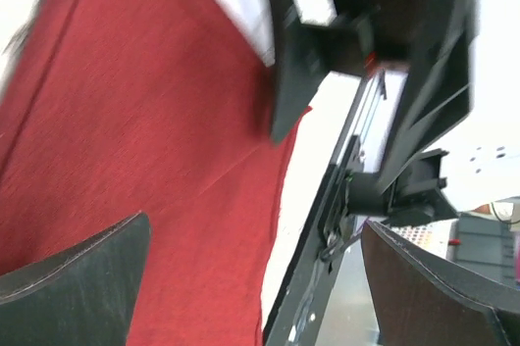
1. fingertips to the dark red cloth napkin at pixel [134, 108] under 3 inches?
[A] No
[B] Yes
A
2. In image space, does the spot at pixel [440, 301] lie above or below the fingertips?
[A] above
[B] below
B
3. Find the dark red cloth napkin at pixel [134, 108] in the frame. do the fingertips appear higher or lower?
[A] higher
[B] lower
B
